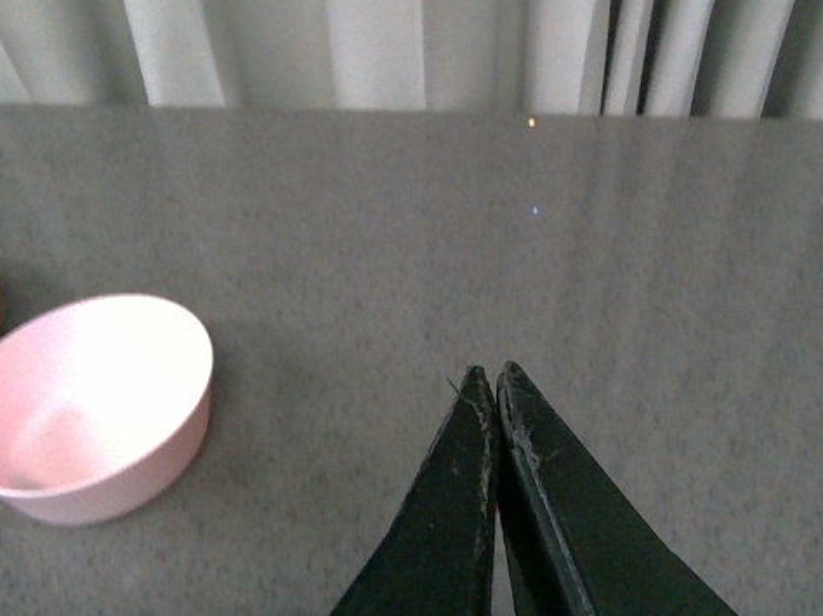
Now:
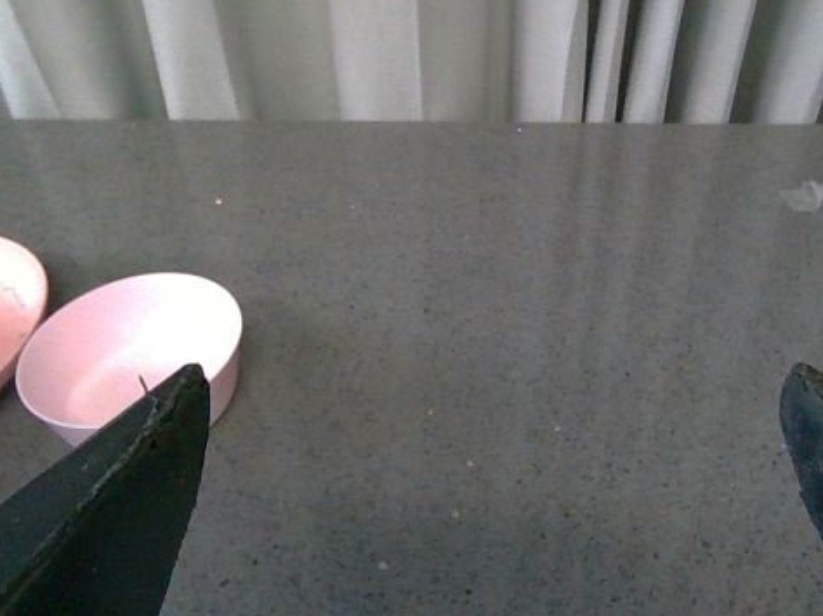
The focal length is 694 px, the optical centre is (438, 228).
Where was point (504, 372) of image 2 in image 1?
hidden
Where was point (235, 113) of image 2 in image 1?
[220, 99]
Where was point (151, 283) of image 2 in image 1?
[110, 307]
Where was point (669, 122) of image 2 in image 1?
[696, 115]
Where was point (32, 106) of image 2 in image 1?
[0, 89]
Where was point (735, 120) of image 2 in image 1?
[769, 114]
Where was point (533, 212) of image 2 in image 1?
[548, 219]
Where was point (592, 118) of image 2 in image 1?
[612, 109]
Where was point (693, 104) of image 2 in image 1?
[724, 95]
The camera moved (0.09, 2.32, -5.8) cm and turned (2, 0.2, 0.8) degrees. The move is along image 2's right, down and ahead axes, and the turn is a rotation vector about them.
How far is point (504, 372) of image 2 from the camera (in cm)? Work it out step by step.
In image 1: hidden, so can't triangulate
Depth ~ 41.8 cm
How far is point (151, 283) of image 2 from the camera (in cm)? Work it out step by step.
In image 1: (110, 307)
Lens distortion: small
With the camera's turn undone = (110, 307) rotated by (-2, -0.2, -0.8) degrees = (107, 336)
Parallax in y = 336 - 283 = 53 px
Pixels from centre = 336 - 228 = 108 px
Depth = (focal length * move down - pixels from centre * move ahead) / parallax = (694 * 2.32 - 108 * (-5.8)) / 53 = (1610.08 - (-626.4)) / 53 = 2236.48 / 53 = 42.2 cm
